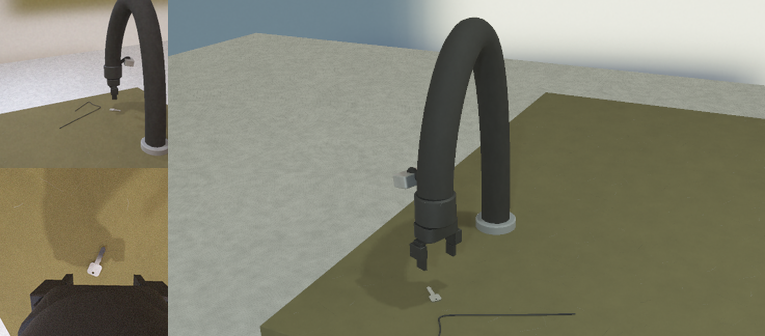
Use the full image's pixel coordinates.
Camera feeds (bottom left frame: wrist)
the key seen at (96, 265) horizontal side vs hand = left
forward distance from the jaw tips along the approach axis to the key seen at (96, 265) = 6.7 cm
